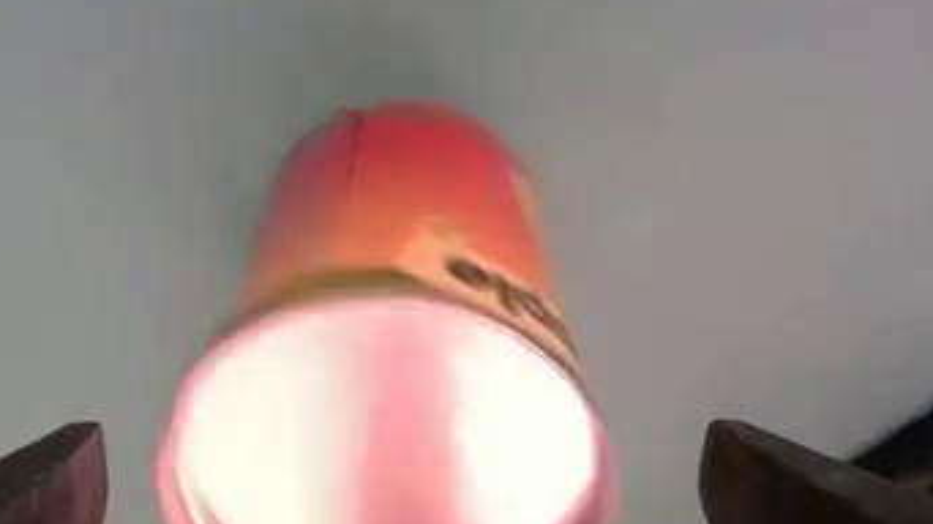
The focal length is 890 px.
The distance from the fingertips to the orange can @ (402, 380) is 1.1 in.
